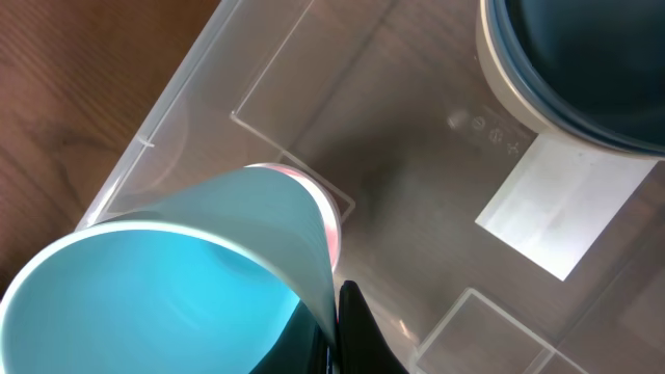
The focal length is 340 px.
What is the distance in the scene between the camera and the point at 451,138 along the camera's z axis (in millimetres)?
244

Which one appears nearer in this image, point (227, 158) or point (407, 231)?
point (407, 231)

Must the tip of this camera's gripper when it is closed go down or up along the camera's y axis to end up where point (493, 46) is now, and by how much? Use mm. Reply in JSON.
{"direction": "up", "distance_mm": 104}

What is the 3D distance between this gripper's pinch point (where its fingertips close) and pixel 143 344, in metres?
0.07

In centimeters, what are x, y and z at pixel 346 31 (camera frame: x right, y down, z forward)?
(1.3, -11.7, 25.6)

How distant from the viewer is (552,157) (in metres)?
0.23

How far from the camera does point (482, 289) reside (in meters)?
0.24

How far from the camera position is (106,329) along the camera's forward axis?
104 millimetres

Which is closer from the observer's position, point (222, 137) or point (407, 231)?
point (407, 231)

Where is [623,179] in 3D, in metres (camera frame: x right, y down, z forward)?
(0.199, -0.004, 0.225)

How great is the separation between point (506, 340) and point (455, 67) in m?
0.20

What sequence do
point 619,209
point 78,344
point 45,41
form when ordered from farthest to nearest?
point 45,41
point 619,209
point 78,344

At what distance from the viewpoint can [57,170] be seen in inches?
11.70

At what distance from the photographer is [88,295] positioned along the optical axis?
100 millimetres

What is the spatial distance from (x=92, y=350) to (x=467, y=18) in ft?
0.92

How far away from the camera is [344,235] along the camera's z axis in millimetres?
257

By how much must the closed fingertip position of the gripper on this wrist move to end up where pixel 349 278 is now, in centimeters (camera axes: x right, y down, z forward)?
(1.6, 3.6, 16.2)

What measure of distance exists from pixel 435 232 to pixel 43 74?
36.3cm

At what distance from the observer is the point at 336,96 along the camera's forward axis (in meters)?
0.26

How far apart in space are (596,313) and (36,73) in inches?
19.29

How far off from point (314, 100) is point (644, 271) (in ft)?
0.85

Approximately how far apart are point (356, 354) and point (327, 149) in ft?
0.67

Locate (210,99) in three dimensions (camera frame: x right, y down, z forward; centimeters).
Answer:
(-9.7, -7.0, 27.3)

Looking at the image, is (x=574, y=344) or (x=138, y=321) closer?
(x=138, y=321)

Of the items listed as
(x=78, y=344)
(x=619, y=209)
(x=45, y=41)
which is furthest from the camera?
(x=45, y=41)

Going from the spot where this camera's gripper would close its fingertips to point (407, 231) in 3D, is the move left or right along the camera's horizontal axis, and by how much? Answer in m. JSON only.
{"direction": "right", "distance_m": 0.058}

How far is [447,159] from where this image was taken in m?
0.24
